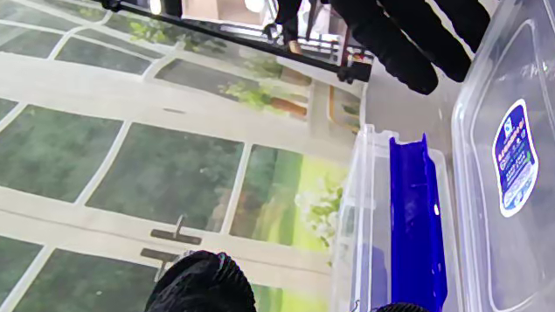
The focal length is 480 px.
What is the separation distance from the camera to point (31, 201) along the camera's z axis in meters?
0.72

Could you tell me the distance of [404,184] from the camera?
0.31 metres

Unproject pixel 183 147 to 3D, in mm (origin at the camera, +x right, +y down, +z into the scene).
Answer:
(-156, -13, 866)

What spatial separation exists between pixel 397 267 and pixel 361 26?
138mm

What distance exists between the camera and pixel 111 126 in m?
0.87

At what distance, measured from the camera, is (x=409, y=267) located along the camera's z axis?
26.4 cm

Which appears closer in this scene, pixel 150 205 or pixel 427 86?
pixel 427 86

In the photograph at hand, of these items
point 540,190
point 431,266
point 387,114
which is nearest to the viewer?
point 540,190

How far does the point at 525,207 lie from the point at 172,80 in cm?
88.5

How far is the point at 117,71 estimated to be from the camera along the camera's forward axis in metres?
0.99

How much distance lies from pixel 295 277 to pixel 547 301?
1.816 feet

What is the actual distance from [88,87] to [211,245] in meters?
0.41

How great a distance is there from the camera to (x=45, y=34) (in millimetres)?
1038

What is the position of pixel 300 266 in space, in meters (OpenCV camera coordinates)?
(0.036, 0.166, 0.715)

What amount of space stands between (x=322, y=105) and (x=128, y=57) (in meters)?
0.40

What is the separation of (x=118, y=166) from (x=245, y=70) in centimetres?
39.7

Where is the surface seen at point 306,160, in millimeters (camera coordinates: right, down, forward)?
(57, 9, 903)

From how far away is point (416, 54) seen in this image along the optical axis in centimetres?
26.4

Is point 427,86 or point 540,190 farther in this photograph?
point 427,86

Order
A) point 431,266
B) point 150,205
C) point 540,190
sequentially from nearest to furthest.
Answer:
point 540,190 < point 431,266 < point 150,205

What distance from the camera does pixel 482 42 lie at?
0.27 metres

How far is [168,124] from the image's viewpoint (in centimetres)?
90.4

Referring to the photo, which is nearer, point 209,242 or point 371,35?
point 371,35
